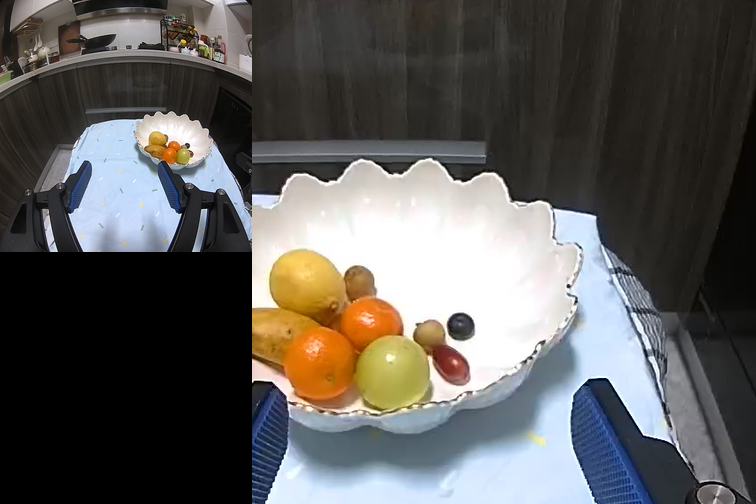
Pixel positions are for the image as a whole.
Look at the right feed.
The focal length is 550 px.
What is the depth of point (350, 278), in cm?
43.1
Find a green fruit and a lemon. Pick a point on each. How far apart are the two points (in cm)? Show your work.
Green fruit: pixel (391, 372), depth ≈ 33.2 cm
Lemon: pixel (306, 283), depth ≈ 39.0 cm
Gap across the image ≈ 8.3 cm
Depth gap = 39.0 - 33.2 = 5.8 cm
Straight-line distance = sqrt(gap across the image^2 + depth gap^2) = sqrt(8.3^2 + 5.8^2) = 10.1 cm
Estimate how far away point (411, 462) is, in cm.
32.5
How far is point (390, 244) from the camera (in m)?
0.494
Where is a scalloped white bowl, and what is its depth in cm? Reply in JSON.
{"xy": [465, 209], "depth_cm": 48.4}
